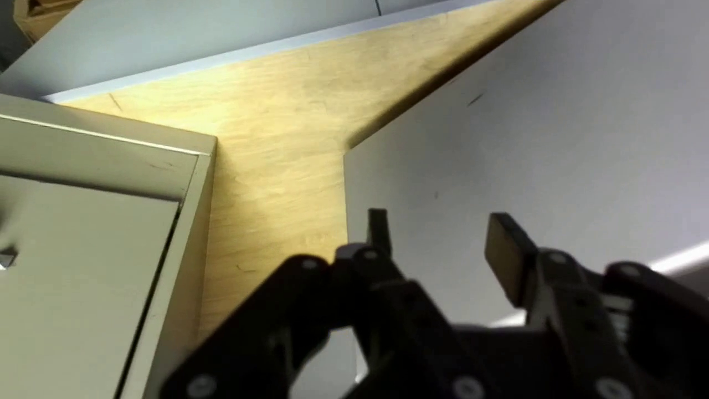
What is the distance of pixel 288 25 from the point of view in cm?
43.4

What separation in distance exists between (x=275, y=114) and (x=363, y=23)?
145 mm

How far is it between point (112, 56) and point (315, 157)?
253 mm

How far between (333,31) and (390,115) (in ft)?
0.40

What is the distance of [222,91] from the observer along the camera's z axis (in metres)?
0.46

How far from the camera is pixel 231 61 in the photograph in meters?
0.43

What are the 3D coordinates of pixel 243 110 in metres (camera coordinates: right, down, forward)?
(-0.133, -0.107, 0.477)

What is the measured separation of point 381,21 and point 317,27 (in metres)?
0.07

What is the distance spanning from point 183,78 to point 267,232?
27.1cm

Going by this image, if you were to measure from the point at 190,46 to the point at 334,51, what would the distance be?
0.513 feet

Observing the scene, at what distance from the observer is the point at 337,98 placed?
0.48 metres

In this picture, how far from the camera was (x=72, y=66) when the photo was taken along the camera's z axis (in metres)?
0.45

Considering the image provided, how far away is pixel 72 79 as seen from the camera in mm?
455

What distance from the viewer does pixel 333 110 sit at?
490mm

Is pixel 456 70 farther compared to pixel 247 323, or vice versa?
pixel 456 70

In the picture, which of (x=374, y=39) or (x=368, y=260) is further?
(x=374, y=39)

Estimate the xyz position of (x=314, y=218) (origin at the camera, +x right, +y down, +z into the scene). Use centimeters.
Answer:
(-6.5, 2.6, 62.4)

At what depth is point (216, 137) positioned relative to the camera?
0.50 m

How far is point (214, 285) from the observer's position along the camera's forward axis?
2.378 ft

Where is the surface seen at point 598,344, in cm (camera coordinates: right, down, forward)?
(4.8, 2.8, 8.0)

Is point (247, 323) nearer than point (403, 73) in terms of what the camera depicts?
Yes
